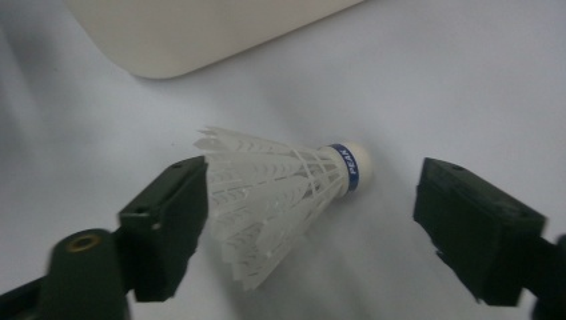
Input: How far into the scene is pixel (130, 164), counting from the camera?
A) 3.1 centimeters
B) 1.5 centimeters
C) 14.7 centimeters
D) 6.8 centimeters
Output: C
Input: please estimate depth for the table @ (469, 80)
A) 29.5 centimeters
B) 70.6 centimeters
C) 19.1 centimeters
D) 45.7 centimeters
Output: C
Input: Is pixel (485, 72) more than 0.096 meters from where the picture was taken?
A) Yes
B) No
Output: A
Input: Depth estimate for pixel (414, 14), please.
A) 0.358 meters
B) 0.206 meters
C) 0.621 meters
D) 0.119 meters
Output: B
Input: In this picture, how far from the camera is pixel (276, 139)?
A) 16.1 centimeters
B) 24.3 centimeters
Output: A
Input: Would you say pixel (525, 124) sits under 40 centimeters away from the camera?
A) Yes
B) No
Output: A
